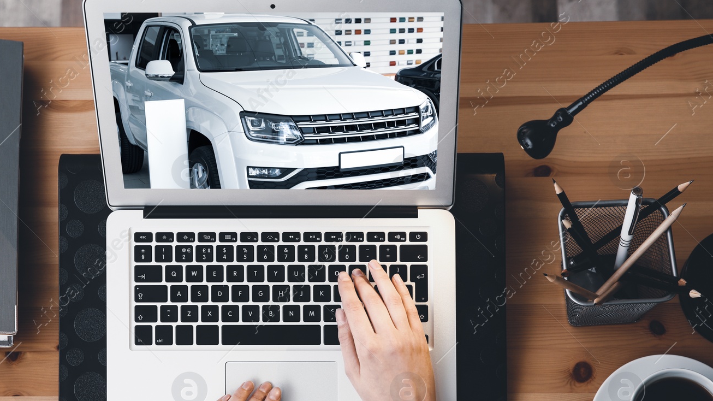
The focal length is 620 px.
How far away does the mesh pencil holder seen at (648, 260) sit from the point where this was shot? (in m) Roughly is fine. It's about 0.54 meters away.
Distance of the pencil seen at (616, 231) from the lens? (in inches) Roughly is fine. Its depth is about 21 inches.
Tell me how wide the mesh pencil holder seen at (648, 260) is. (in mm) It's about 99 millimeters across.
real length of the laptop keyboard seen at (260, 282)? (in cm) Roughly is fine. I'd guess 28 centimeters.
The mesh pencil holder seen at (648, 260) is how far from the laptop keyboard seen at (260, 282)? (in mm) That's roughly 344 millimeters.
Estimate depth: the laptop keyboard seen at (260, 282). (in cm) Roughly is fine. Somewhere near 58 centimeters.
